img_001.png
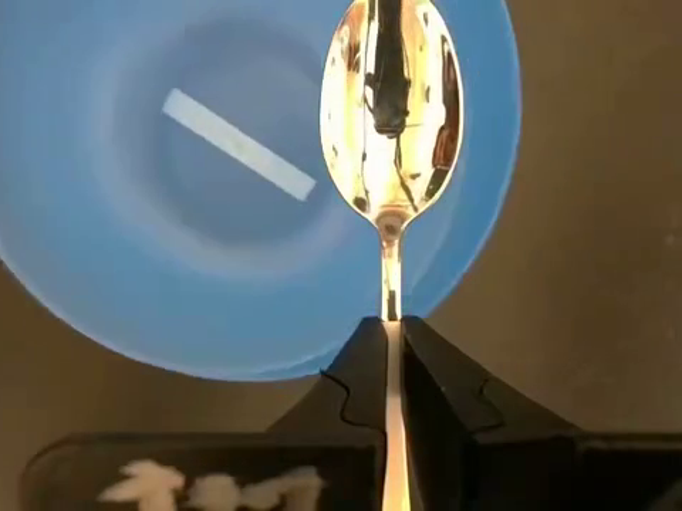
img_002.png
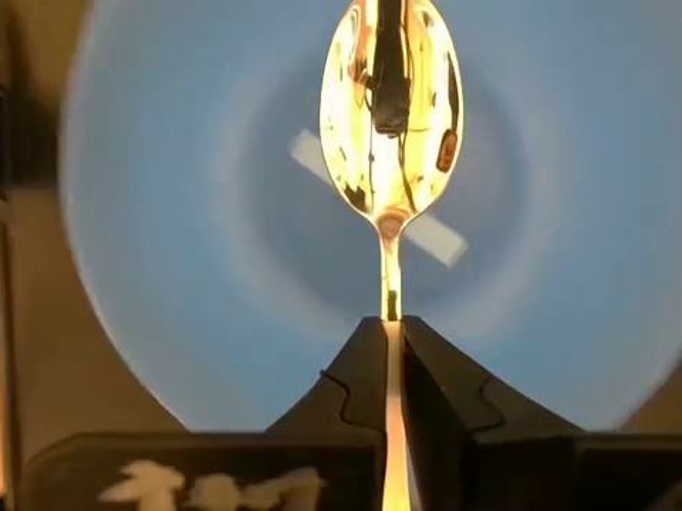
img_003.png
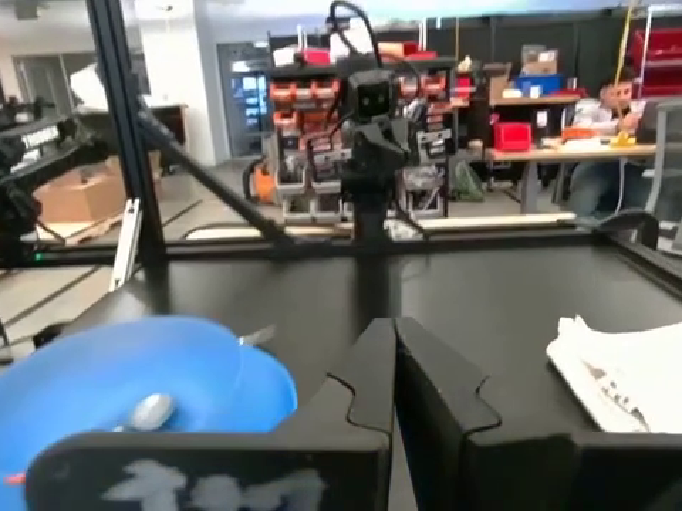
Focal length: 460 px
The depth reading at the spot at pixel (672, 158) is 197.0 centimetres.
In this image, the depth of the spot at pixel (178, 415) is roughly 36.6 centimetres.
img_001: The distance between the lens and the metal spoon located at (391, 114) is 10.6 centimetres.
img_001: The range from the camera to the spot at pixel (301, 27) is 20.7 centimetres.
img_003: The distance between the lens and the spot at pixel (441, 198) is 229.9 centimetres.
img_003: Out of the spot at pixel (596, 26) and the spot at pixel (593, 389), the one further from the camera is the spot at pixel (596, 26).
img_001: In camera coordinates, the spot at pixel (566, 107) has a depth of 22.7 centimetres.
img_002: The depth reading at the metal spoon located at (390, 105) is 10.4 centimetres.
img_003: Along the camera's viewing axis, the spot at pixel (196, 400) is 37.1 centimetres out.
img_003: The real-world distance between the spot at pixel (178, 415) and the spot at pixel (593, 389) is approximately 32.4 centimetres.
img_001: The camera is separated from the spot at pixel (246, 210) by 22.4 centimetres.
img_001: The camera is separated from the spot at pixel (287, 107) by 21.7 centimetres.
